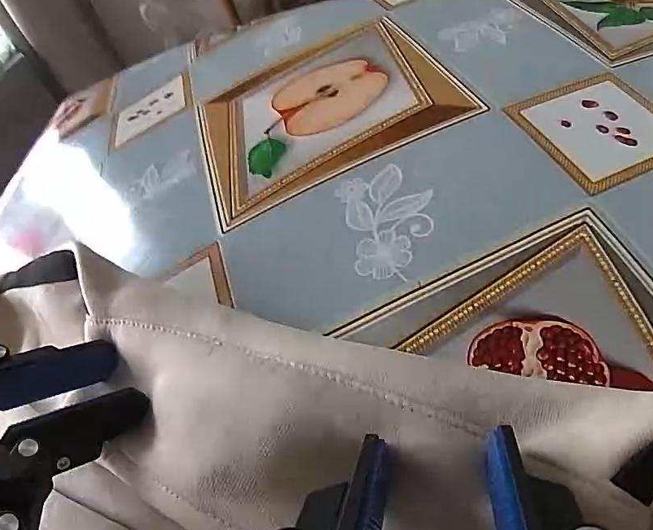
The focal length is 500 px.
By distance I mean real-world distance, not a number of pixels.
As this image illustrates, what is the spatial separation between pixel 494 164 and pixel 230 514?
0.541 ft

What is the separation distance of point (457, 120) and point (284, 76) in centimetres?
12.5

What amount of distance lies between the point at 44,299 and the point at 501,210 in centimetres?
21.6

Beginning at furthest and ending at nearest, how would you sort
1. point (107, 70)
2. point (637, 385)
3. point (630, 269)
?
point (107, 70)
point (630, 269)
point (637, 385)

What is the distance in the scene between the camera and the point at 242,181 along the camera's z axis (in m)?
0.245

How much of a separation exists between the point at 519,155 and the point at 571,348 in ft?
0.302

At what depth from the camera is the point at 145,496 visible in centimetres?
14.0

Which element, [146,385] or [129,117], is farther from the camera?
[129,117]

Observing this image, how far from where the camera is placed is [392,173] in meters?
0.214

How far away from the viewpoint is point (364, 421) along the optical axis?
12.3cm

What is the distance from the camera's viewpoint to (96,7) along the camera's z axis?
4.576 ft

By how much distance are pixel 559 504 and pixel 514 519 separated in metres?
0.010

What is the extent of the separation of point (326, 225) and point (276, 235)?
22 mm

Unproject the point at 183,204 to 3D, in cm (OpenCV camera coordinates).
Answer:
(-7.4, -3.2, 25.2)

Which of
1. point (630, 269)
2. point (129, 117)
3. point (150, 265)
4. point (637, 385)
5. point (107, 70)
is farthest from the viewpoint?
point (107, 70)

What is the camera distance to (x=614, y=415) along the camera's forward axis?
0.098 m

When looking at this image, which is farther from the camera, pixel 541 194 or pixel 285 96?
pixel 285 96

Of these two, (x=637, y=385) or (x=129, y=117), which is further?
(x=129, y=117)

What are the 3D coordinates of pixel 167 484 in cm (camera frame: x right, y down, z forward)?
(-5.1, 6.3, 13.6)

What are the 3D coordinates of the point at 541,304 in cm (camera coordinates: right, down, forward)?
(7.0, 1.2, 15.4)

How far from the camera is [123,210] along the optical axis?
0.888 ft

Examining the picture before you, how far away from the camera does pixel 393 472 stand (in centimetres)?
11.4

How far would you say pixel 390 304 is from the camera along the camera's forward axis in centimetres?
17.3
